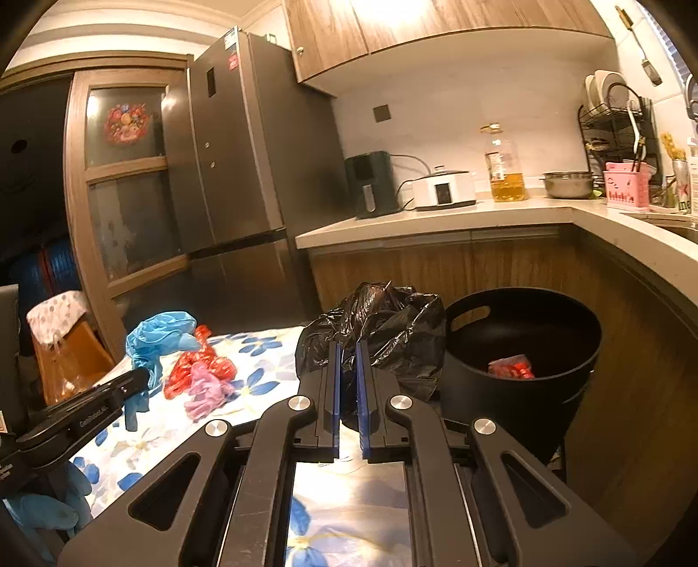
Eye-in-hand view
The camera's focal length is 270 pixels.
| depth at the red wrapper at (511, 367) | 35 centimeters |
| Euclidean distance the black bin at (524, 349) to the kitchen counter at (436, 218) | 51 centimeters |
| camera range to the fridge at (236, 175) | 91 centimeters |
